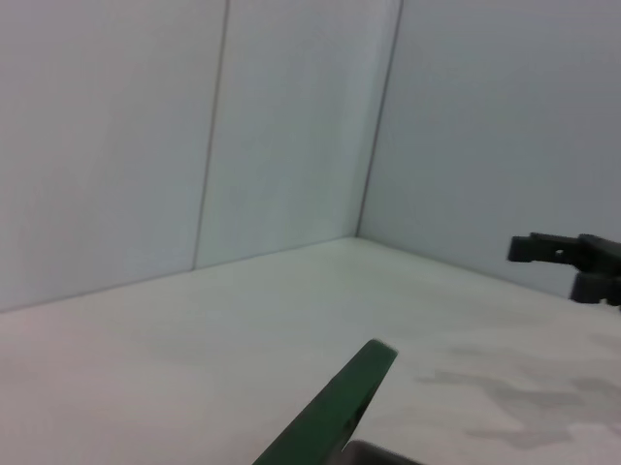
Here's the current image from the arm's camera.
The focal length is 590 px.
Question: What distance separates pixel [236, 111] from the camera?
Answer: 613 millimeters

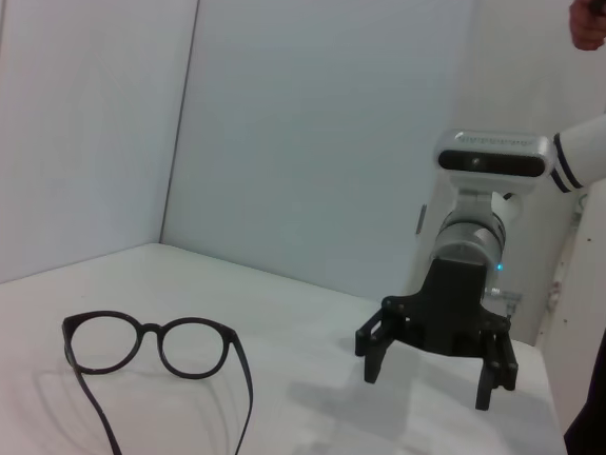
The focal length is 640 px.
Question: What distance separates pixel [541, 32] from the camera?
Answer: 1701 millimeters

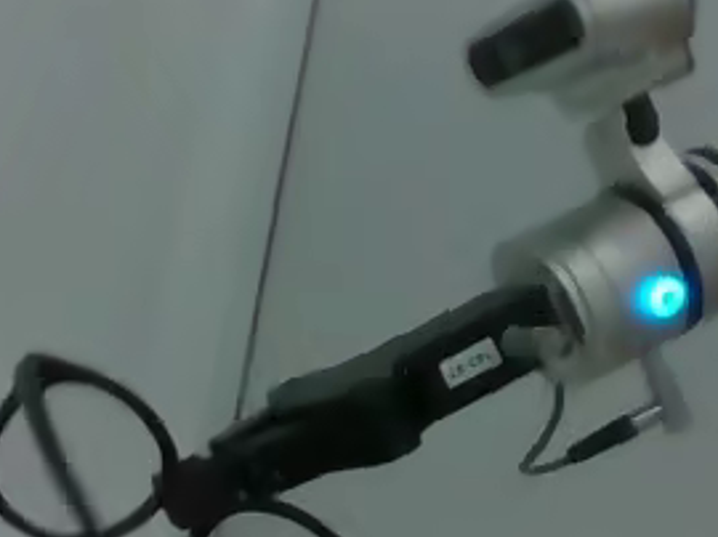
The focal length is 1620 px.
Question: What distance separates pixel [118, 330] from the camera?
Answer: 864 millimeters

